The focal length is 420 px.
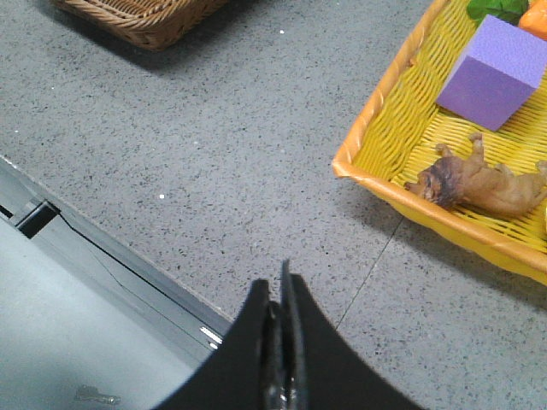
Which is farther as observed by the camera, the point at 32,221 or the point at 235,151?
the point at 32,221

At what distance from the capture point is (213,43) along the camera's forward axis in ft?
1.512

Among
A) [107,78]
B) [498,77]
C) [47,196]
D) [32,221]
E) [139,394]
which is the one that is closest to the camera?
[498,77]

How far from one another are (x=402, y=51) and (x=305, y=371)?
1.118 ft

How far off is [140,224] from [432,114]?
0.272 metres

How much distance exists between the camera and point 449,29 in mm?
403

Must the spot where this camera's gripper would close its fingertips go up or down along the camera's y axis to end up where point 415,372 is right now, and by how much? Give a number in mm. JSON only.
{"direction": "down", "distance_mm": 85}

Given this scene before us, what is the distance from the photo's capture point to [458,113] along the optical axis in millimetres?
380

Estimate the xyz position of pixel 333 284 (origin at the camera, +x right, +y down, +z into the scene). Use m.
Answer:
(0.046, 0.066, 0.311)

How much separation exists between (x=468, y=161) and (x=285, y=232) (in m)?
0.149

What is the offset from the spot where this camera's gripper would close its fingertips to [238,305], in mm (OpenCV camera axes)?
(-26, 48, 187)

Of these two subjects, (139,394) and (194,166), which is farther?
(139,394)

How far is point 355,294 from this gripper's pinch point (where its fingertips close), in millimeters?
203

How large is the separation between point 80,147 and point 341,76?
0.858ft

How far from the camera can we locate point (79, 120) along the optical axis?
0.403 m

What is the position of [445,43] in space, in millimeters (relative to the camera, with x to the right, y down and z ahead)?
(165, -142, 400)

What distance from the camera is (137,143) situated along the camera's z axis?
1.269ft

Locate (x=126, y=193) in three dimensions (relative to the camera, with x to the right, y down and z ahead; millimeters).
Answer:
(-122, -1, 357)

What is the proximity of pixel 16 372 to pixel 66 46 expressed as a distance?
0.953 metres

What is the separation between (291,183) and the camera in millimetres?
361

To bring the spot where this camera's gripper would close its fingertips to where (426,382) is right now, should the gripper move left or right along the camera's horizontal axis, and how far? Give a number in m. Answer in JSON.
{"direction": "right", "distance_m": 0.097}

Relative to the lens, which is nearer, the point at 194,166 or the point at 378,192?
the point at 378,192

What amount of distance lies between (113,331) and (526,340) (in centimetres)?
105.1

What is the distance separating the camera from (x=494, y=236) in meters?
0.255

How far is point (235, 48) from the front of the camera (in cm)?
45.6

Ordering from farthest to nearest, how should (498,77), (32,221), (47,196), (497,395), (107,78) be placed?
(32,221) → (107,78) → (47,196) → (498,77) → (497,395)

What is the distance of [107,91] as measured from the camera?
0.424m
